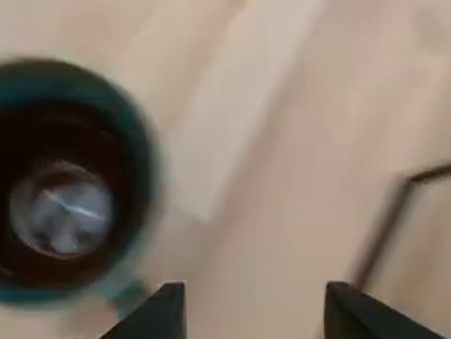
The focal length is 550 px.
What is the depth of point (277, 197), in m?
0.333
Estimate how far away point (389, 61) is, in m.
0.357
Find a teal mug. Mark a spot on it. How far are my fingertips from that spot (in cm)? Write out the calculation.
Where the fingertips would meet: pixel (262, 301), depth ~ 10.9 cm
Teal mug: pixel (31, 165), depth ~ 25.6 cm
Forward = object depth - fingertip depth = 25.6 - 10.9 = 14.7 cm
Right of the fingertips ~ -9.4 cm
Down from the fingertips ~ -3.9 cm
Distance = sqrt(forward**2 + right**2 + down**2) = sqrt(14.7**2 + (-9.4)**2 + (-3.9)**2) = 17.9 cm
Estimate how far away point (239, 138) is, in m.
0.335
